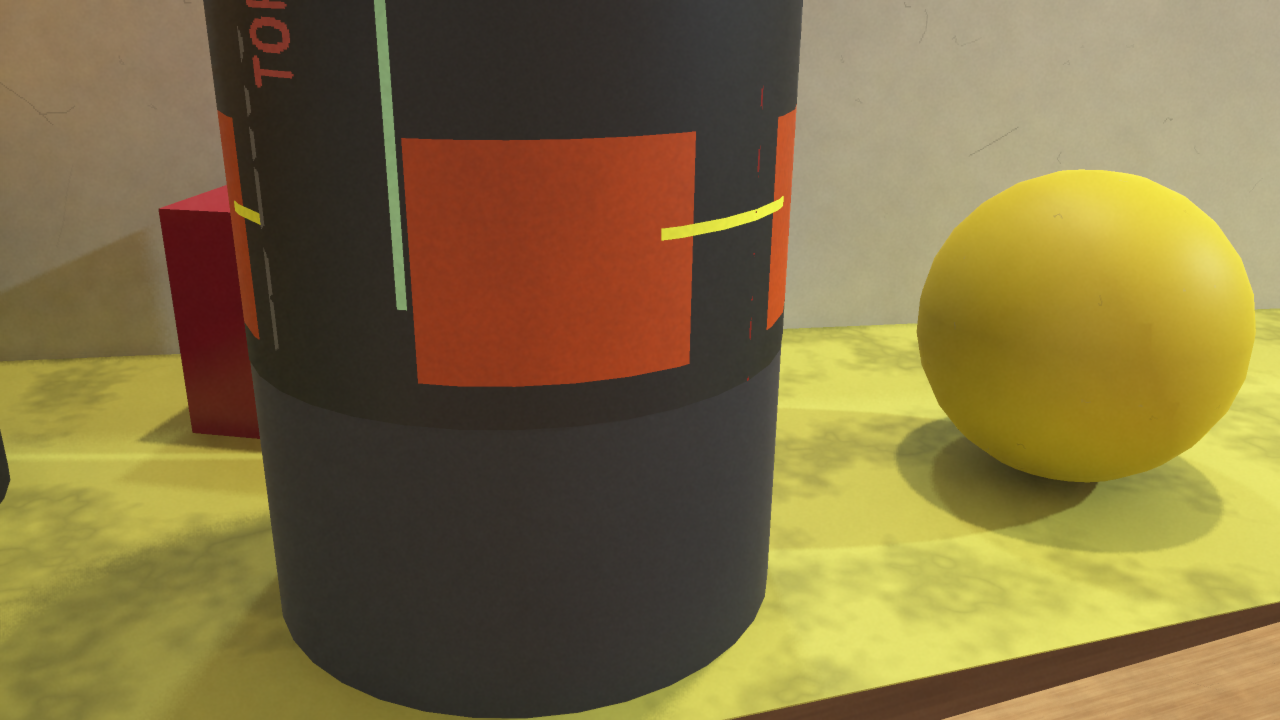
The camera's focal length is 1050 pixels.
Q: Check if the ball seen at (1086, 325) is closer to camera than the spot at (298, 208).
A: No
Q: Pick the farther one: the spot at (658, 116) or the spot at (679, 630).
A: spot at (679, 630)
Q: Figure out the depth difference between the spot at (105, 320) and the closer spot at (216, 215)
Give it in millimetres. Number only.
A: 56
